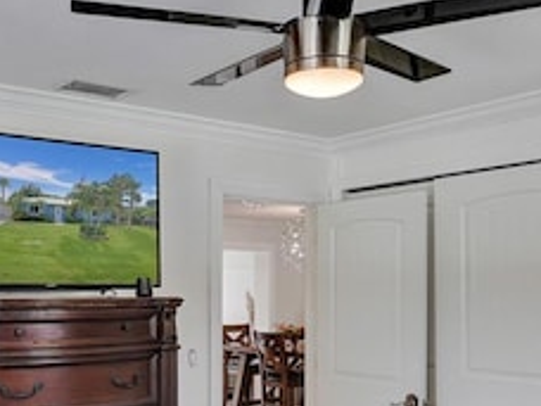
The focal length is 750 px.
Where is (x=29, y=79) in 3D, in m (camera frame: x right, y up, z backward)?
(-0.99, 0.50, -3.10)

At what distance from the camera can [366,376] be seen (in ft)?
13.3

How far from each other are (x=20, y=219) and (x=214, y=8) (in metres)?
1.30

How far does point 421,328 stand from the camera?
3841 millimetres

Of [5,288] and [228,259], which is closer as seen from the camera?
[5,288]

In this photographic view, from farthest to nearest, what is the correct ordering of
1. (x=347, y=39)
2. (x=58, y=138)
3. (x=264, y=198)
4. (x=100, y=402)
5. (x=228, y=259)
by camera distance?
(x=228, y=259), (x=264, y=198), (x=58, y=138), (x=100, y=402), (x=347, y=39)

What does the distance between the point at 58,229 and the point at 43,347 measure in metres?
0.79

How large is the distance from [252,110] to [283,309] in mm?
6677

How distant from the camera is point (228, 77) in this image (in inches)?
81.0

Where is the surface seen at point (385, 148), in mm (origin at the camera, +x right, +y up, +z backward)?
(605, 273, -4275)

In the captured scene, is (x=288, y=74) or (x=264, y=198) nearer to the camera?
(x=288, y=74)

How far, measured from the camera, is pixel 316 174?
446 cm

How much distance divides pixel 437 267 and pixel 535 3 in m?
2.40

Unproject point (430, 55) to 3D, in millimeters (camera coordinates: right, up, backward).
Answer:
(584, 531, -3035)

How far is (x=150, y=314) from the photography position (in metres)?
2.91

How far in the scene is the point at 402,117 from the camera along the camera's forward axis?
3.96m

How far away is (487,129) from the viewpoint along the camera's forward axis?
12.6ft

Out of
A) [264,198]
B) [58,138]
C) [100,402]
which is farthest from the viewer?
[264,198]

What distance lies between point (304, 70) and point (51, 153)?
185 centimetres

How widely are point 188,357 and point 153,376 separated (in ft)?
2.66

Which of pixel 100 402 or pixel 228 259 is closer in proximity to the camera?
pixel 100 402

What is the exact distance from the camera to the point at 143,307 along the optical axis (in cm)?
289

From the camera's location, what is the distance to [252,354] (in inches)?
309
